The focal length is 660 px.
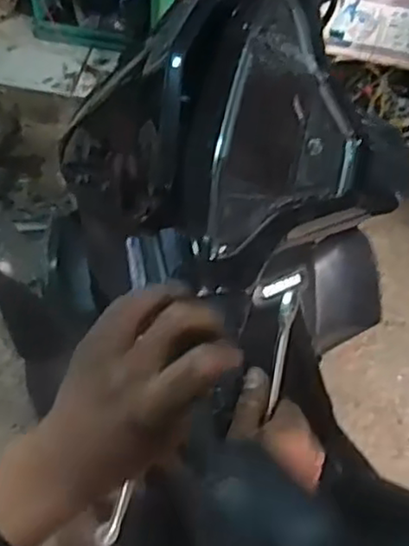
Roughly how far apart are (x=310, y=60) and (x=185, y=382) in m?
0.32

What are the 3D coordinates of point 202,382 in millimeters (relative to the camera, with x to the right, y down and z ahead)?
(-1, 56, 341)

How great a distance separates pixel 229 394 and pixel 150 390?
0.439 feet

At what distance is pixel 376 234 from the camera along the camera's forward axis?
172.6 centimetres

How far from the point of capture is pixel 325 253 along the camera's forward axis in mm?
939

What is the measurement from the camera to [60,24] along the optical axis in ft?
6.13

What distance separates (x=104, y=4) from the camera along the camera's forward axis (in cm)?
184.4

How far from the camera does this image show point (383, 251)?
169.5 cm

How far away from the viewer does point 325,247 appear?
936 millimetres

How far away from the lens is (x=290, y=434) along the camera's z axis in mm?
446

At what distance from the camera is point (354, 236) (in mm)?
920

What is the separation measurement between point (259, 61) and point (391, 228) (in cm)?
128.3

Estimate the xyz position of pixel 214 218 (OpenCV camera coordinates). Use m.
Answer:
(0.007, -0.040, 0.478)

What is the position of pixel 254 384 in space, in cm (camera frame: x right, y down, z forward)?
(3.6, 7.9, 47.6)

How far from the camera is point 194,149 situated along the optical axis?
0.50 metres
